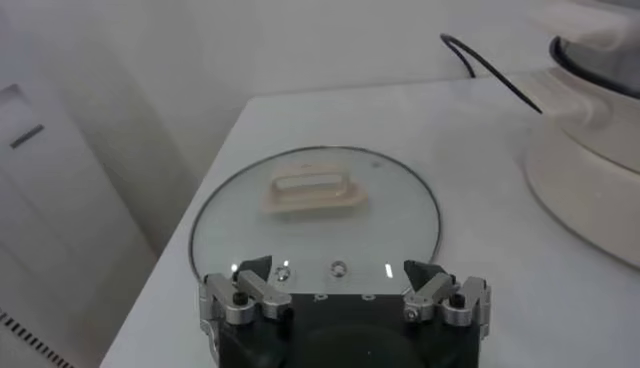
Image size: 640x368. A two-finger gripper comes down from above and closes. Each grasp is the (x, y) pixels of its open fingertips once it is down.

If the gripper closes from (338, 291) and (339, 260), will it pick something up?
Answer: Yes

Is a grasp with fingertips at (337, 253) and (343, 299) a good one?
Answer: Yes

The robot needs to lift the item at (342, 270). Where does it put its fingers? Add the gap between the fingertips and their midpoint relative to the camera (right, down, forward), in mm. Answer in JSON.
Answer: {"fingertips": [[336, 292], [342, 258]], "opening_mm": 38, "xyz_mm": [17, 84, 311]}

